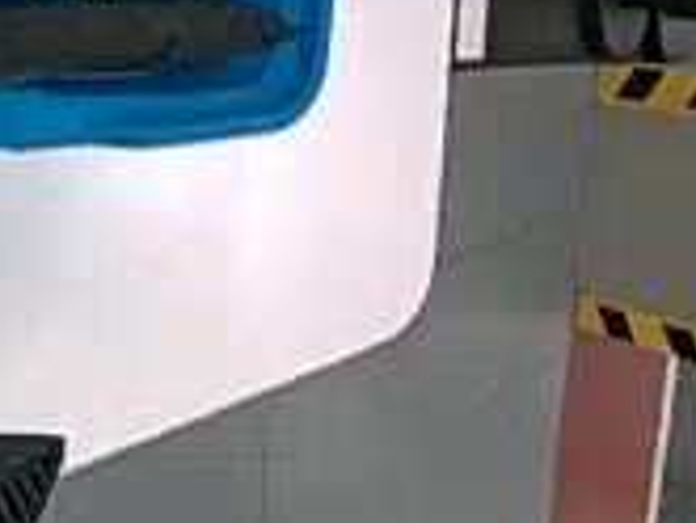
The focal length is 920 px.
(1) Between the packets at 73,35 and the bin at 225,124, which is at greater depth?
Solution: The bin lies farther out.
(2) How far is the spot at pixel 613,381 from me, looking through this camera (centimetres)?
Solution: 287.2 centimetres, roughly.
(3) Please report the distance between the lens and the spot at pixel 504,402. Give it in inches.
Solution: Around 91.5 inches.
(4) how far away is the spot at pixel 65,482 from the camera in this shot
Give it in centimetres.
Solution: 133.2 centimetres, roughly.
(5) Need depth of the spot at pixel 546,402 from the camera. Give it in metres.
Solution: The depth is 2.518 metres.
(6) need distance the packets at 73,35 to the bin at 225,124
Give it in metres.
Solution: That's roughly 0.065 metres.
